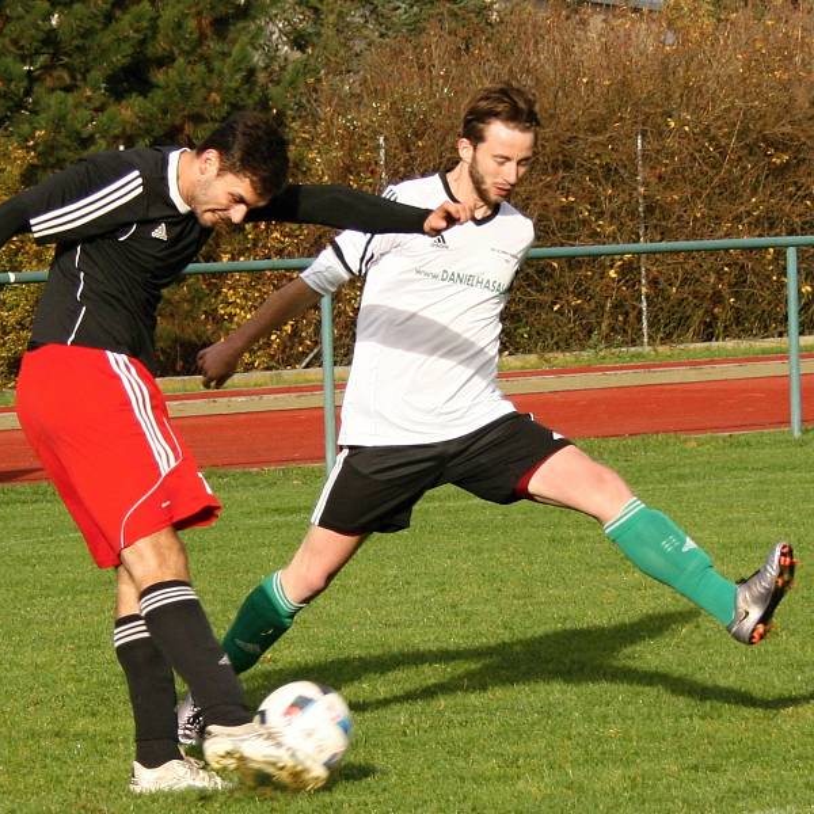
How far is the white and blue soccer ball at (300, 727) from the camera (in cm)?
943.7
